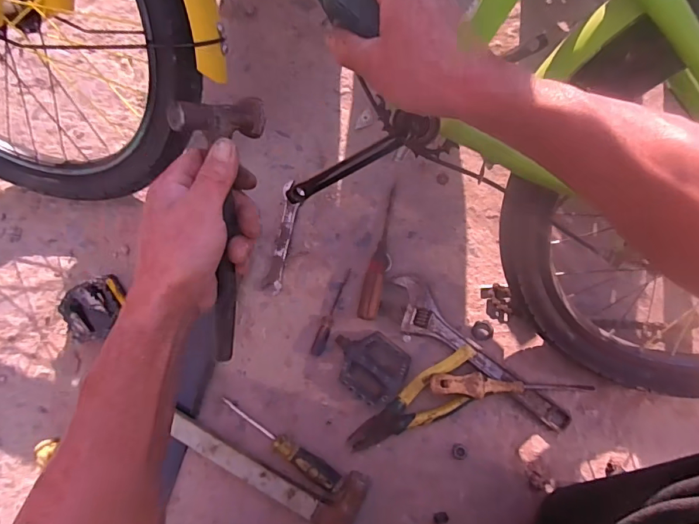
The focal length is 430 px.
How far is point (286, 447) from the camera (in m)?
0.550
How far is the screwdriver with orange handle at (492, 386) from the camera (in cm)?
55.8
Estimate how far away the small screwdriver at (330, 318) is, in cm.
59.3
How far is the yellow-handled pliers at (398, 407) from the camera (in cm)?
56.0
